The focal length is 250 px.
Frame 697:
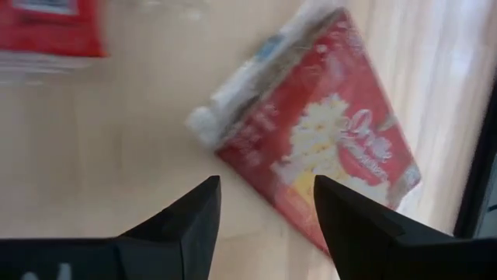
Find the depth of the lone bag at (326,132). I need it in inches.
5.6
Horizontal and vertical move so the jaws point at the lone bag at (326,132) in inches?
right by 1.4; up by 0.4
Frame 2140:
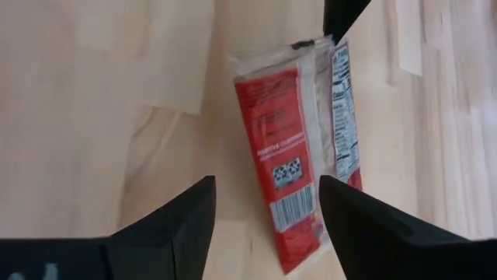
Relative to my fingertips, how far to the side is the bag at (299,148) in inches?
right by 1.0
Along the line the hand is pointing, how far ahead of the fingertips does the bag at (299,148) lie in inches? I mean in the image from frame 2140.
2.7
